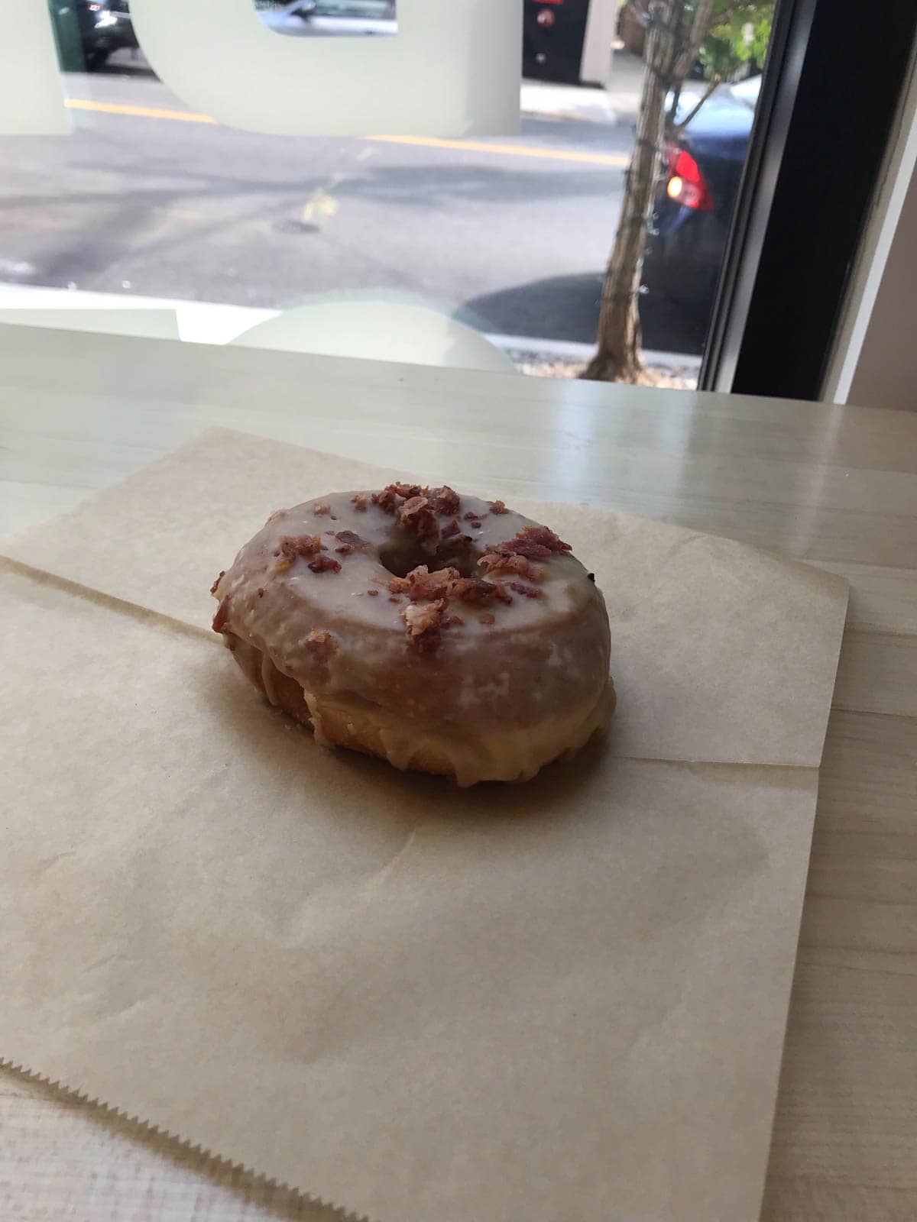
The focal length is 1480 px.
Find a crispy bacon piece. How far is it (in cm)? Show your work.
Pixel: (533, 544)
Opposite edges: (493, 549), (568, 543)
Size in the image = √((568 − 493)² + (549 − 543)²) = 75 px
Physical size ≈ 1.9 cm
Depth = focal length × physical size ÷ size in the image = 1480 × 1.9 ÷ 75 = 37.5 cm
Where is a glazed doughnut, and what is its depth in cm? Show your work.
Pixel: (423, 629)
Opposite edges: (221, 574), (610, 684)
Size in the image = √((610 − 221)² + (684 − 574)²) = 404 px
Physical size ≈ 9.6 cm
Depth = focal length × physical size ÷ size in the image = 1480 × 9.6 ÷ 404 = 35.2 cm
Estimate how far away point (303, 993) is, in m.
0.31
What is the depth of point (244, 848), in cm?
33.3
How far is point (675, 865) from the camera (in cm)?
33.2
